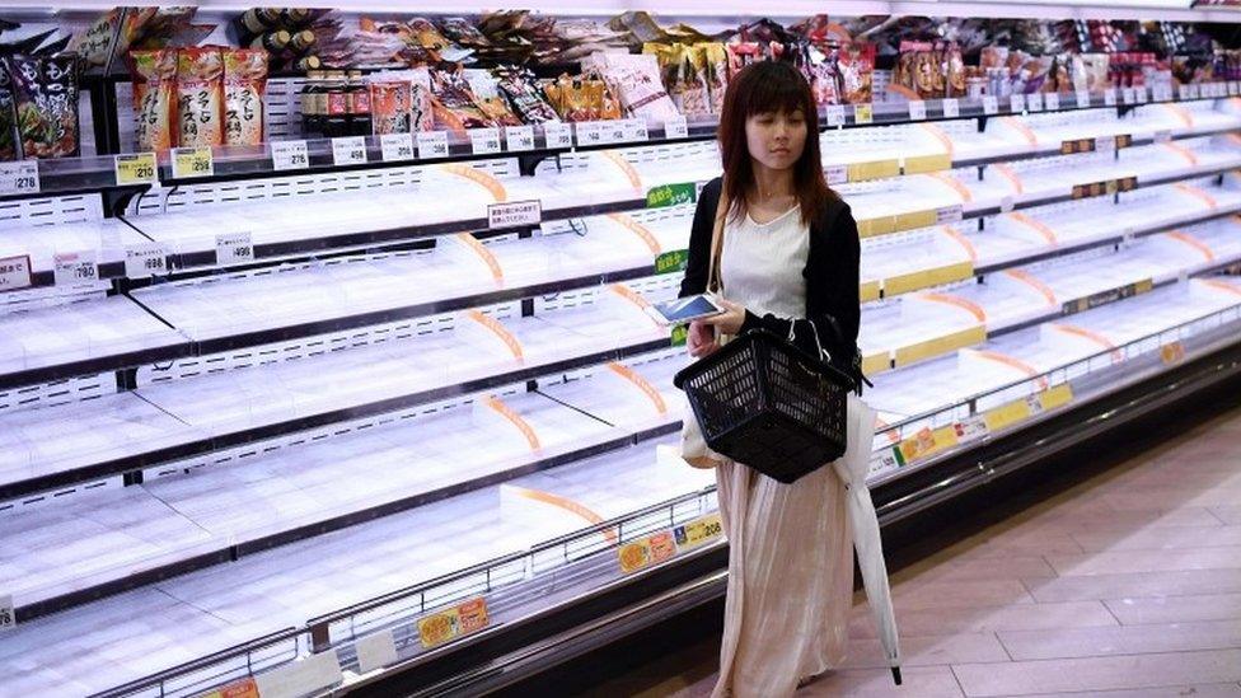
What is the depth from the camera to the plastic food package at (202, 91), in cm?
310.5
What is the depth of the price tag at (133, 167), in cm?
284.0
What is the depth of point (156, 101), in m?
3.043
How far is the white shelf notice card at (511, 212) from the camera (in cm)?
354.1
